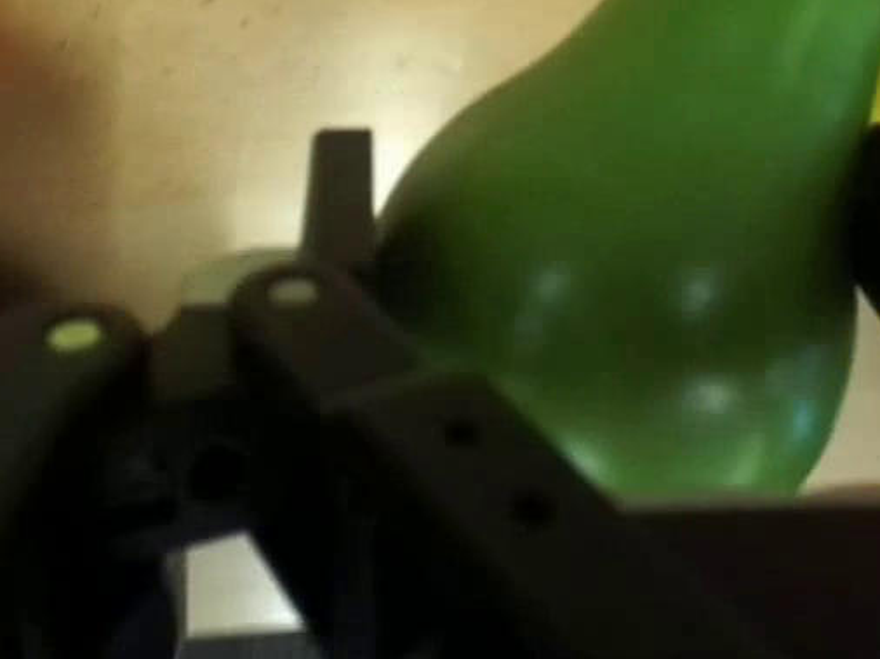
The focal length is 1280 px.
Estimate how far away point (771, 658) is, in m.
0.07
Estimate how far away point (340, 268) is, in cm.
13.2
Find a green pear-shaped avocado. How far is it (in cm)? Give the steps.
Position in the image: (613, 265)
Endpoints: (439, 133), (844, 193)
Apparent size = √((844 - 439)² + (193 - 133)²) = 409 px
Physical size ≈ 4.9 cm
Depth = focal length × physical size / apparent size = 1280 × 4.9 / 409 = 15.3 cm
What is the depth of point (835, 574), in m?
0.09
